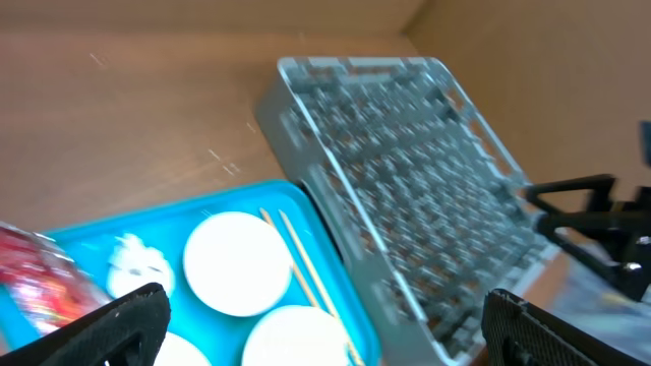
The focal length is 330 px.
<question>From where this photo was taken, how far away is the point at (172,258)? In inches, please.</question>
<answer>~15.5 inches</answer>
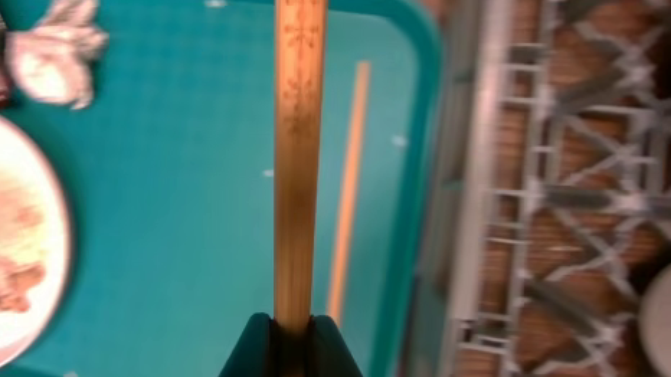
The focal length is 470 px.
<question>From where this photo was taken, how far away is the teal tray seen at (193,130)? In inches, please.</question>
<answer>~11.9 inches</answer>
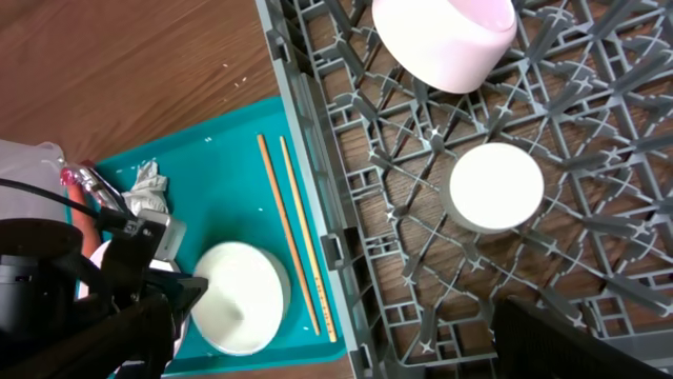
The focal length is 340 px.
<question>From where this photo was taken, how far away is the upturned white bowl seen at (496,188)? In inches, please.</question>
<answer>~8.7 inches</answer>
